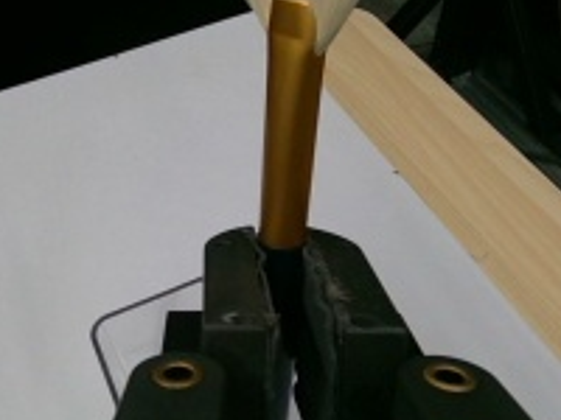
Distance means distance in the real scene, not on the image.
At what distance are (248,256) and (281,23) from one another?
0.035m

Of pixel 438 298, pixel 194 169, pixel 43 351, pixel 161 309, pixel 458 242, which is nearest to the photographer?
pixel 161 309

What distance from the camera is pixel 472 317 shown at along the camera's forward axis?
33.0 cm

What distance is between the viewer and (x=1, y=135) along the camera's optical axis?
1.342 feet

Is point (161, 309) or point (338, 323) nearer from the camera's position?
point (338, 323)

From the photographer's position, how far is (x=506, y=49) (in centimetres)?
140.4

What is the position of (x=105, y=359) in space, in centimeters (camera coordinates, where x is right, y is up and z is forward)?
(-6.0, -5.1, 20.1)

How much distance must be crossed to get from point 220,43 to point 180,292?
0.990 ft

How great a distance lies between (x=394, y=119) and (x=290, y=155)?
14.99 inches

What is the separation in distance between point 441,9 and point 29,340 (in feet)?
4.293

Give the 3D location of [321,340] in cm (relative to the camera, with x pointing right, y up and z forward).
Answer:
(0.5, -1.7, 8.2)

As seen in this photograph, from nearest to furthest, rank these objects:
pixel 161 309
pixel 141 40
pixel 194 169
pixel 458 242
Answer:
1. pixel 161 309
2. pixel 458 242
3. pixel 194 169
4. pixel 141 40

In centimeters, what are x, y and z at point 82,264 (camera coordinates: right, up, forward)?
(-11.5, -3.2, 34.3)

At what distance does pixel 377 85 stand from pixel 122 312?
32.5 centimetres

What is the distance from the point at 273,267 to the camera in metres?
0.097

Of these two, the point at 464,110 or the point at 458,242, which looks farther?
the point at 464,110

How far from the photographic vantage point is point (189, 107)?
430 millimetres

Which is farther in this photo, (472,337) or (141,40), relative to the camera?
(141,40)

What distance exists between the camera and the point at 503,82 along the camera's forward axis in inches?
58.04

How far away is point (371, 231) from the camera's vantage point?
365 millimetres

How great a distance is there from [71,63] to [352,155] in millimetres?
277

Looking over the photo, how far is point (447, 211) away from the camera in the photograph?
0.404 m

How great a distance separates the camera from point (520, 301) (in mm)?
362
